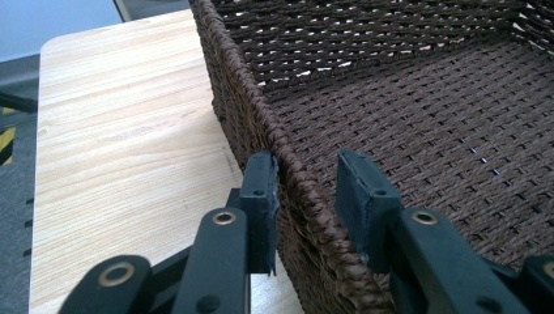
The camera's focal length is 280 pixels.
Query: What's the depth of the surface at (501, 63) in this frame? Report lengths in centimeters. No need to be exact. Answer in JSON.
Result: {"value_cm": 30}
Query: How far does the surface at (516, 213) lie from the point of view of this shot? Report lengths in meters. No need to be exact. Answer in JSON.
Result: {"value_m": 0.20}
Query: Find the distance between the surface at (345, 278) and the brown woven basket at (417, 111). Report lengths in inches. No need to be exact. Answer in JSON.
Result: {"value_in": 9}
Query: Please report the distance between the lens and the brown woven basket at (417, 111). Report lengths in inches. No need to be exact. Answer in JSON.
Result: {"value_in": 10}
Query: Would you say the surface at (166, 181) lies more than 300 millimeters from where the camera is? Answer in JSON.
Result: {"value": false}
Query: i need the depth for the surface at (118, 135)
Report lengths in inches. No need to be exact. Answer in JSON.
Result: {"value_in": 10}
